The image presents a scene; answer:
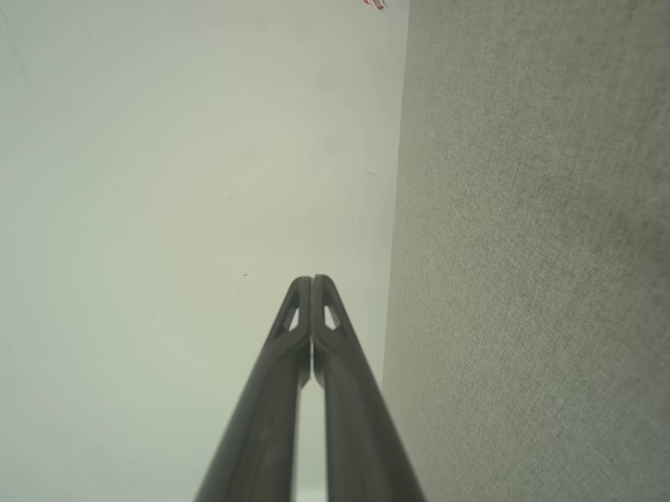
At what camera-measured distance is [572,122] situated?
0.511 ft

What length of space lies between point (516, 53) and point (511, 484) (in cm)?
25.4

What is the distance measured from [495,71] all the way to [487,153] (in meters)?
0.047

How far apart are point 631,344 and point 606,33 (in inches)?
4.80

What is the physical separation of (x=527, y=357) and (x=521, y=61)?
0.159 metres

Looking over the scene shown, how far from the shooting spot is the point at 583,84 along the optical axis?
0.149 meters

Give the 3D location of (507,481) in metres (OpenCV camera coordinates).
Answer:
(0.111, 0.148, 0.207)

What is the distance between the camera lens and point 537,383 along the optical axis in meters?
0.180

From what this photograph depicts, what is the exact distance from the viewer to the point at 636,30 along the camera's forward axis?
126 millimetres

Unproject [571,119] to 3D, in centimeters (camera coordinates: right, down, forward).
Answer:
(10.5, -5.8, 15.6)

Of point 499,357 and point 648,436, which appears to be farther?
point 499,357

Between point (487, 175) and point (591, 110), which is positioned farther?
point (487, 175)

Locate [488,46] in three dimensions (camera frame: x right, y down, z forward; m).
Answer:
(0.094, -0.126, 0.219)

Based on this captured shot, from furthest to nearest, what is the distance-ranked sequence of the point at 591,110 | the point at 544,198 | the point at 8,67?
1. the point at 8,67
2. the point at 544,198
3. the point at 591,110

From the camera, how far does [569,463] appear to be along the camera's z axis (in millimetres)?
160

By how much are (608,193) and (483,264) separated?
0.319 ft

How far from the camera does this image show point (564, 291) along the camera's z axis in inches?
6.36

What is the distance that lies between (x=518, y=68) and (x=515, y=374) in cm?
17.1

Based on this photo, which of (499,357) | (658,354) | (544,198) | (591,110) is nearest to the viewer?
(658,354)

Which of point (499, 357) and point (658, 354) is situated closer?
point (658, 354)

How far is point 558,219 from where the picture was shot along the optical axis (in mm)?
165

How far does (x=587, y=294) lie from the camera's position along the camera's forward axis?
5.88 inches

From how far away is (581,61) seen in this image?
15.0cm
